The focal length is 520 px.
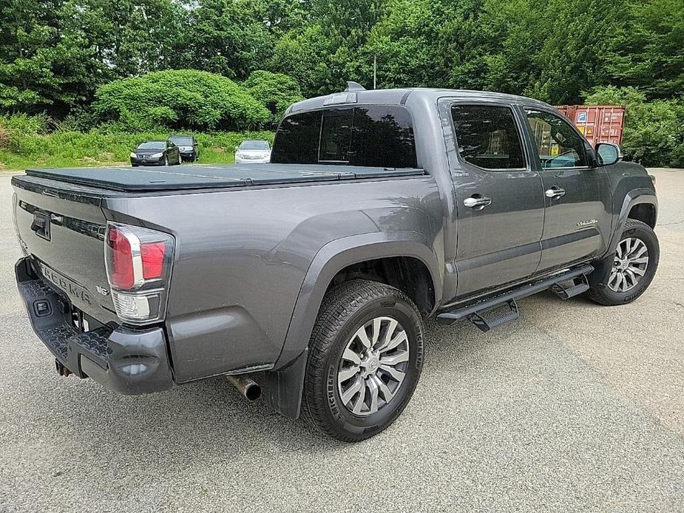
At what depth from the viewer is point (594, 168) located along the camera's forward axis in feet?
14.0

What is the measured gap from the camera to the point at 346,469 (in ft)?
8.36

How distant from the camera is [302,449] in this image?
271cm

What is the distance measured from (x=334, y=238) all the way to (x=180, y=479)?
53.8 inches

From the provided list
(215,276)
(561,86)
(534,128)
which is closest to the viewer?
(215,276)

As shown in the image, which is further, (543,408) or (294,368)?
(543,408)

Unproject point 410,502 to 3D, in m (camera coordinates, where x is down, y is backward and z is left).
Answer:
(1.10, -2.30, -0.31)

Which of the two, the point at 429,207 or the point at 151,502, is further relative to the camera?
the point at 429,207

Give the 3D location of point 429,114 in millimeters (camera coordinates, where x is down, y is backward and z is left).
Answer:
(-873, -3182, -538)

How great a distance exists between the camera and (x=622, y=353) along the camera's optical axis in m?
3.87

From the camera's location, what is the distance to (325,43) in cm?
4141

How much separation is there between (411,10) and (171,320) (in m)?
47.2

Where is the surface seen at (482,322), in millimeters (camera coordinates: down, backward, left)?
(435, -3393, -924)

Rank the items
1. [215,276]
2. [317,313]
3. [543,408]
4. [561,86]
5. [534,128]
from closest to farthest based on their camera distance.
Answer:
1. [215,276]
2. [317,313]
3. [543,408]
4. [534,128]
5. [561,86]

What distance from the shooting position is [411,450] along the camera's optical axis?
269cm

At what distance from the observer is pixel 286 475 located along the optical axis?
8.18ft

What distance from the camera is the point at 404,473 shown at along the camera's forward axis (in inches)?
98.3

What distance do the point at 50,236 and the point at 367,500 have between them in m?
1.99

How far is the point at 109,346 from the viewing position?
2082 mm

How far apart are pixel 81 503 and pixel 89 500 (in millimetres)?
31

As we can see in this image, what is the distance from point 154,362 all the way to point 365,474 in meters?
1.16

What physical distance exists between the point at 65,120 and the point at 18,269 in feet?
114

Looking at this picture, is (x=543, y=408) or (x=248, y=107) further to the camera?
(x=248, y=107)
